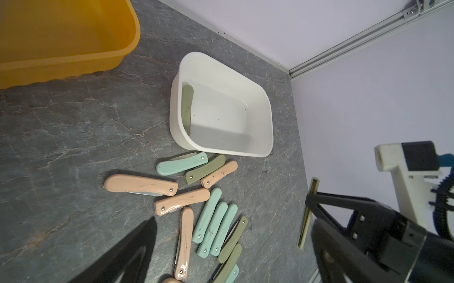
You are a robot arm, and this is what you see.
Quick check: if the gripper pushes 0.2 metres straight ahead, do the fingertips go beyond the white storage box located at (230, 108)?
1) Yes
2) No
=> 2
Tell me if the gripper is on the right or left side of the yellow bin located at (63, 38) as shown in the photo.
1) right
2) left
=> 1
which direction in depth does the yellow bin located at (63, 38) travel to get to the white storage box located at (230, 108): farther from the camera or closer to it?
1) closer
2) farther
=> 2
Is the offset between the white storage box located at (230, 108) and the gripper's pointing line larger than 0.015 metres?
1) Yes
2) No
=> 1
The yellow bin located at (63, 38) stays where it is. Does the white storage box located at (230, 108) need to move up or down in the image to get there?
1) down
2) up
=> 2
